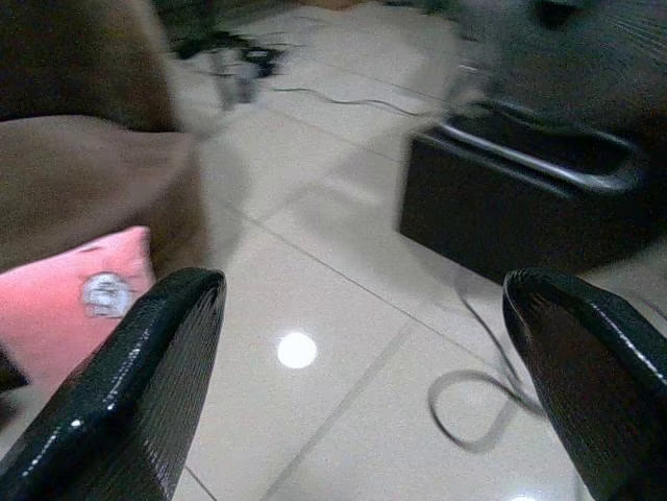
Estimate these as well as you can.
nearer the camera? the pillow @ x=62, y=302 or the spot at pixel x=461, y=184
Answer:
pillow @ x=62, y=302
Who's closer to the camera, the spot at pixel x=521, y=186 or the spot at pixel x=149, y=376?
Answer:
spot at pixel x=149, y=376
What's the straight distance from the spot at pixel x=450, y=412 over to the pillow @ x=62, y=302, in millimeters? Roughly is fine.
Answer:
730
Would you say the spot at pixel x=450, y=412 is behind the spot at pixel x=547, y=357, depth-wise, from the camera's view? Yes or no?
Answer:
Yes.
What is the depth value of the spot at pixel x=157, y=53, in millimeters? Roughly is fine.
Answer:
859
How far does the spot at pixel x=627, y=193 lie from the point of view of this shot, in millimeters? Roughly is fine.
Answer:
869
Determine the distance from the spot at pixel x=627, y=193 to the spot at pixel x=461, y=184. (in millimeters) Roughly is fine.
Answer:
335
